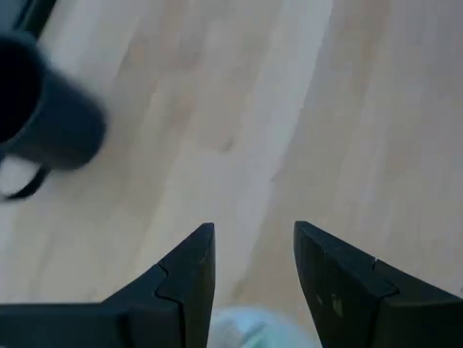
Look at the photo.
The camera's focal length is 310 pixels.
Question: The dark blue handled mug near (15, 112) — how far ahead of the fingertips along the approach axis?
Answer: 19.4 centimeters

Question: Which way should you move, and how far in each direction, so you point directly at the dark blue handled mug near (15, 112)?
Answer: 20.4 centimeters to the left, 1.3 centimeters up

